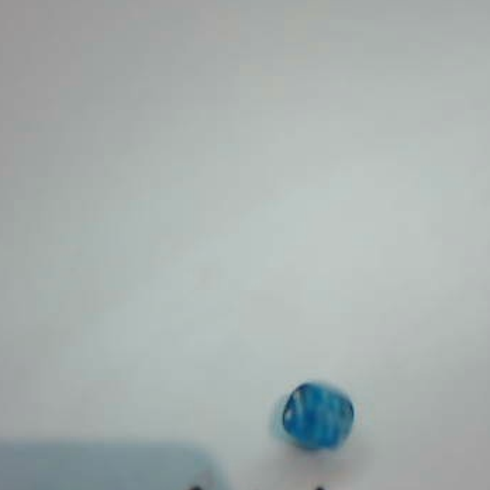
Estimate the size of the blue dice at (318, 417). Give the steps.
True span ≈ 1.7 cm
Edges: (287, 401), (350, 433)
Span in pixels = √((350 - 287)² + (433 - 401)²) = 71 px
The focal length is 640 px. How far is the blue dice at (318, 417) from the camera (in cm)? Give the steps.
Depth = focal length × true span / span in pixels = 640 × 1.7 / 71 = 15.3 cm
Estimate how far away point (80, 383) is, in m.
0.16
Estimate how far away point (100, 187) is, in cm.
18.3
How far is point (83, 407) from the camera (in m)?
0.15
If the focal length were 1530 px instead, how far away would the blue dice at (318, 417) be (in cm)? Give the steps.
Depth = focal length × true span / span in pixels = 1530 × 1.7 / 71 = 36.6 cm
